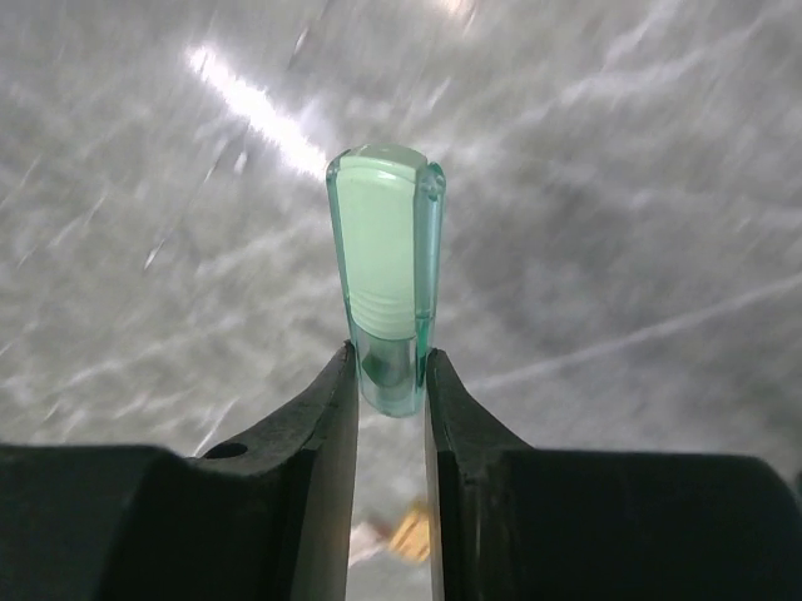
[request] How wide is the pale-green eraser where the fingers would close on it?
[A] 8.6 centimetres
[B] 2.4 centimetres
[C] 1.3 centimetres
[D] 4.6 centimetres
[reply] B
